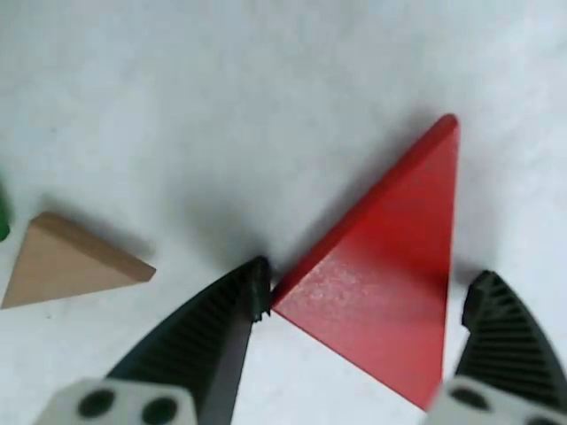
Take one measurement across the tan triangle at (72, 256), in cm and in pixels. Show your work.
Physical size ≈ 2.5 cm
Edge pixels: (65, 218), (80, 295)
Apparent size = √((80 − 65)² + (295 − 218)²) = 78 px
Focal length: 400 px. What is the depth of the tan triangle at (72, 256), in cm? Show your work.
Distance = focal length × physical size / apparent size = 400 × 2.5 / 78 = 12.8 cm
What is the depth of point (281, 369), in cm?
15.4
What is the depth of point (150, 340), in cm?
9.2
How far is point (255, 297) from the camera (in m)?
0.118
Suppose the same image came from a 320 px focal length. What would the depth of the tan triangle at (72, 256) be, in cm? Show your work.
Distance = focal length × physical size / apparent size = 320 × 2.5 / 78 = 10.3 cm
